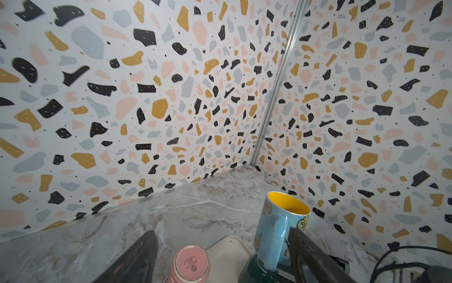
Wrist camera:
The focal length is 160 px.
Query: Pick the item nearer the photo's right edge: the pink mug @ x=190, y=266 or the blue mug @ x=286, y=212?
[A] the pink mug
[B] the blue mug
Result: [B] the blue mug
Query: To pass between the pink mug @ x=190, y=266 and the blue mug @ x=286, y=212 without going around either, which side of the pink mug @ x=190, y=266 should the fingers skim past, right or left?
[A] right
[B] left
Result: [A] right
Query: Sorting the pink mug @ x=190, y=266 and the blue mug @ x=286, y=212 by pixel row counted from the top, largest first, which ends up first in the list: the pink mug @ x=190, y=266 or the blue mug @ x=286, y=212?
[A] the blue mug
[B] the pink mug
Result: [B] the pink mug
